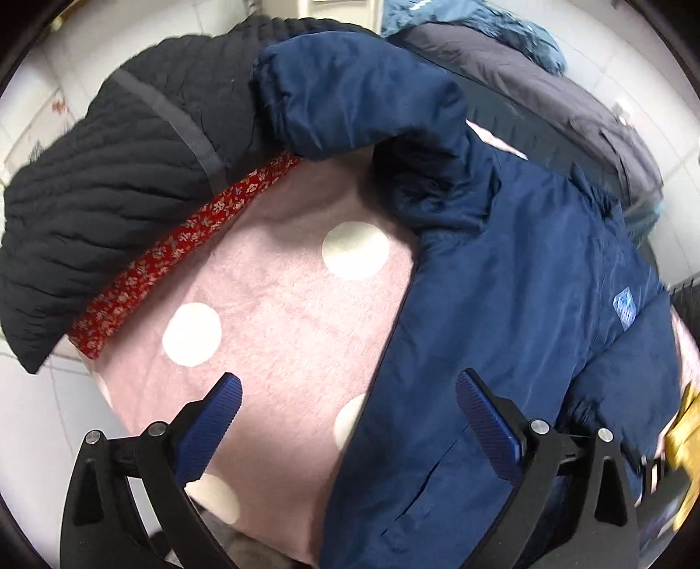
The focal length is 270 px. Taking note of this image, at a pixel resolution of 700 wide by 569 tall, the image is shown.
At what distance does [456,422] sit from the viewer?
19.9cm

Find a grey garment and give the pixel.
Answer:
[547,88]

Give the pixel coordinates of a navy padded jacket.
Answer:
[525,315]

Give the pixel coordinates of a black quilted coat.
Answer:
(110, 197)

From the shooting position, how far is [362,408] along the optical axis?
232 mm

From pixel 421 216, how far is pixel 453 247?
4.6cm

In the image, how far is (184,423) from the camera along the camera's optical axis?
0.068 metres

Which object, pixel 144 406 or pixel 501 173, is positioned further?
pixel 501 173

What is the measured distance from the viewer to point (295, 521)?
191 millimetres

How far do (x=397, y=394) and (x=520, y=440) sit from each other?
0.516 ft

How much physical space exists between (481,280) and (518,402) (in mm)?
126

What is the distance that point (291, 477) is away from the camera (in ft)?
0.682

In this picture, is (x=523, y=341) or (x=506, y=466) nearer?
(x=506, y=466)

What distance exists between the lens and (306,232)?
287mm

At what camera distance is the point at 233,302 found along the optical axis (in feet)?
0.856

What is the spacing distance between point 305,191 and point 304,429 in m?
0.263

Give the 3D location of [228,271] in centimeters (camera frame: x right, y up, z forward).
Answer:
(-13.1, 2.5, 27.2)

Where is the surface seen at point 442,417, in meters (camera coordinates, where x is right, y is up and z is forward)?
(0.079, -0.104, 0.201)

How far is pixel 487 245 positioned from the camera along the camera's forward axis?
25.4cm
